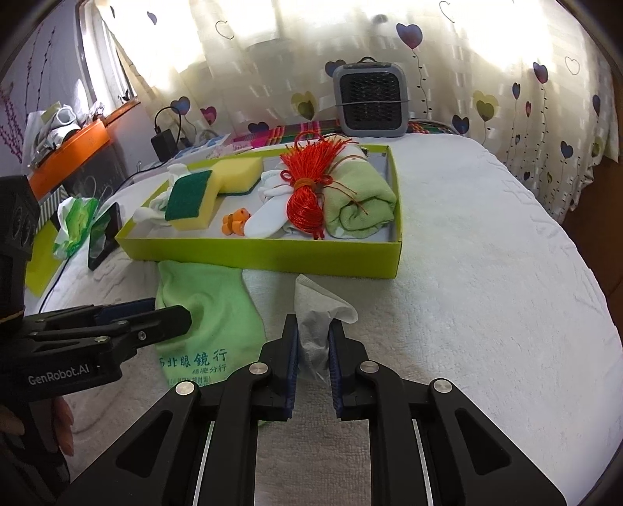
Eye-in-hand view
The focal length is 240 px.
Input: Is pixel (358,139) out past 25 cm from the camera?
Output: Yes.
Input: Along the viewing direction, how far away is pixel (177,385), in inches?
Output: About 2.5 in.
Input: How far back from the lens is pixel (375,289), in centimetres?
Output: About 15.0 cm.
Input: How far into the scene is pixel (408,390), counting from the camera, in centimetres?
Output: About 6.8 cm.
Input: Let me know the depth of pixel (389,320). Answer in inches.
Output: About 5.3 in.
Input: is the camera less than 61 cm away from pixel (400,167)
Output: Yes.
